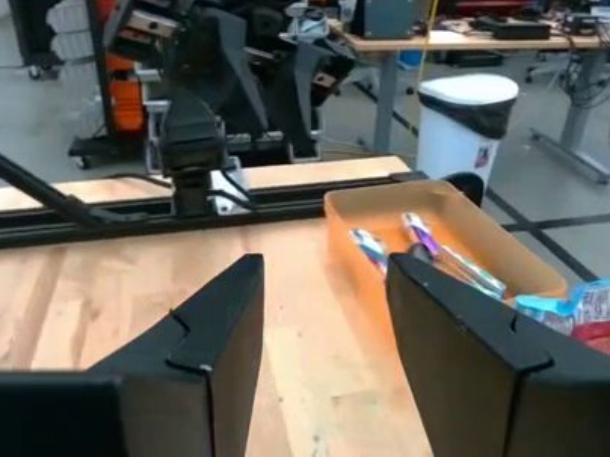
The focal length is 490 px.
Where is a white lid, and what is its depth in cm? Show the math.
Location: (471, 89)
Endpoints: (420, 89), (518, 89)
Apparent size = 518 - 420 = 98 px
True size ~ 43.8 cm
Depth = focal length * true size / apparent size = 490 * 43.8 / 98 = 219.0 cm
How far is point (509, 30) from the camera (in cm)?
238.6
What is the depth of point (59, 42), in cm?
249.2
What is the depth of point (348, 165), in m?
0.881
